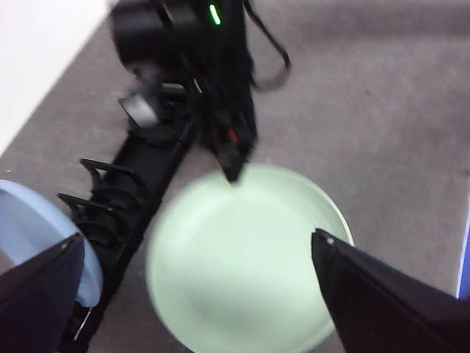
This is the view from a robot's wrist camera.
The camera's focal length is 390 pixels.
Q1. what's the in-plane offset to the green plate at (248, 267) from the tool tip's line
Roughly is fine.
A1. right by 50 mm, down by 162 mm

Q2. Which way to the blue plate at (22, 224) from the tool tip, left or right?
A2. left

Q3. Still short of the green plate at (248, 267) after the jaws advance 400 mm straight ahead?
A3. nope

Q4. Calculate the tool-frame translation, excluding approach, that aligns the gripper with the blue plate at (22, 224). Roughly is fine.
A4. left by 227 mm, down by 179 mm

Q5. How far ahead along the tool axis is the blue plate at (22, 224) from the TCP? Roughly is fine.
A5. 334 mm

